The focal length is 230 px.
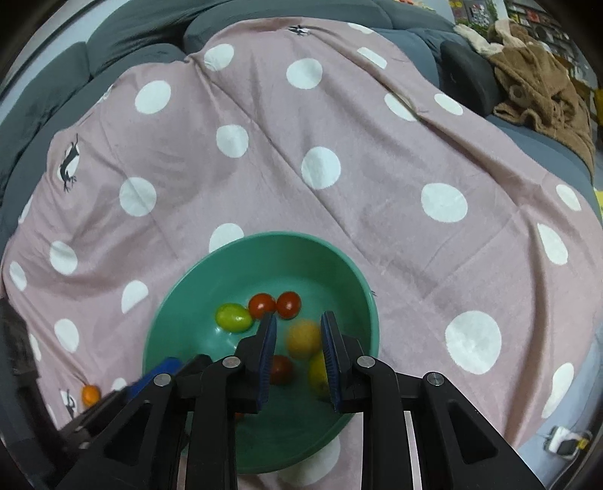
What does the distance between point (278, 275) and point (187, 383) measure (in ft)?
0.599

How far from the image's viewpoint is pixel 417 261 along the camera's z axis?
250 mm

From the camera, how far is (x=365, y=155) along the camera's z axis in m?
0.316

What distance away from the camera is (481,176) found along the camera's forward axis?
0.818ft

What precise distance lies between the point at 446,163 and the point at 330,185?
18.6 centimetres

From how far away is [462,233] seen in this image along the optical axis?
23.6 cm

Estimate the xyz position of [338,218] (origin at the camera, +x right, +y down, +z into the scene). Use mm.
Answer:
(55, -58, 329)

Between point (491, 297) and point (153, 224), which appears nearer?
point (491, 297)

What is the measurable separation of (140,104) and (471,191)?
530 millimetres

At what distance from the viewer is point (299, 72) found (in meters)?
0.313

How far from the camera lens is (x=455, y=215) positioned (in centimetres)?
25.1

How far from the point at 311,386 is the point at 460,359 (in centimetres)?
14.8

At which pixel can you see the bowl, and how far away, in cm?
(241, 256), 23.5 cm

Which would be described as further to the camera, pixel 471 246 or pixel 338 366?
pixel 471 246

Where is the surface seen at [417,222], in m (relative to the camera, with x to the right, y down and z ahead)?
(0.151, -0.047, 0.271)

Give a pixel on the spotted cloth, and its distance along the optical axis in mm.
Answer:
(339, 124), 323 mm

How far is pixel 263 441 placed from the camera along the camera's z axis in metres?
0.153

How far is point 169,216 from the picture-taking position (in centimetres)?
34.9

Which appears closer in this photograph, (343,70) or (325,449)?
(325,449)
